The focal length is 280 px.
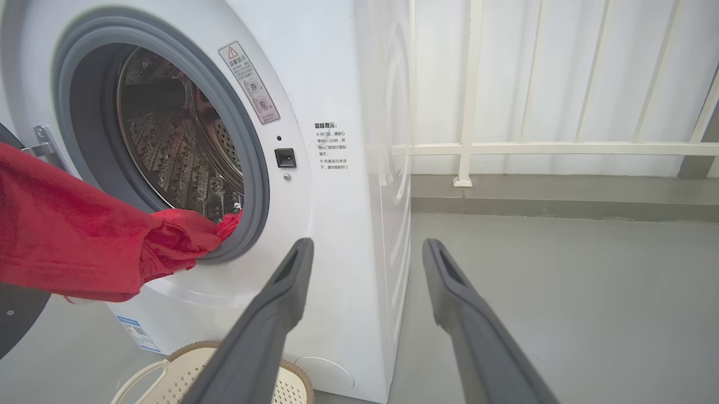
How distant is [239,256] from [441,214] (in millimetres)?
763

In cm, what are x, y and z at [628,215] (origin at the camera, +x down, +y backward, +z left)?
(5.0, -82.2, -85.3)

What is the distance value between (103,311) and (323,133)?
0.926 meters

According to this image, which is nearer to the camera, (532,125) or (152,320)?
(152,320)

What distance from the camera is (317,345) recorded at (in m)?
0.404

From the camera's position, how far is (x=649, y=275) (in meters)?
0.617

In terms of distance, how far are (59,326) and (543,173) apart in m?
1.638

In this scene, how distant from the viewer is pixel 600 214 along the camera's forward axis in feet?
2.783

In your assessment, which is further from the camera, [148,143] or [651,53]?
[651,53]

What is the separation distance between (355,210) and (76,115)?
410 millimetres

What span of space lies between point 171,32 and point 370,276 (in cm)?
32.9

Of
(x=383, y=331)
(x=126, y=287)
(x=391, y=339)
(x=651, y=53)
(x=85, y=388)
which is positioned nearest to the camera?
(x=126, y=287)

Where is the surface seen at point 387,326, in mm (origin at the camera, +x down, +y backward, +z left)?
(182, -390, -44)

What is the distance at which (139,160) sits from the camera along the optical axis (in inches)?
18.44

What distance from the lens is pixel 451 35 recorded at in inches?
33.72

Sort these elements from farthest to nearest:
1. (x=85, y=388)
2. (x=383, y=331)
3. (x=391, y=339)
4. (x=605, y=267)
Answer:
(x=605, y=267)
(x=85, y=388)
(x=391, y=339)
(x=383, y=331)

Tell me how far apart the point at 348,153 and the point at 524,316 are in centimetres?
57.2

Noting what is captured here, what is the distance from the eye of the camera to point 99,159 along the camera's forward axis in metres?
0.402

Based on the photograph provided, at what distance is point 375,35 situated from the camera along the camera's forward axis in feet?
0.836

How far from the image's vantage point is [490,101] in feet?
3.073

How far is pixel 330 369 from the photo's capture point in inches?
16.63

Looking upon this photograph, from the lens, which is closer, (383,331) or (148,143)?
(383,331)

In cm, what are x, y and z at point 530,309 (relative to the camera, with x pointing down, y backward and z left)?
(24.2, -59.1, -38.3)
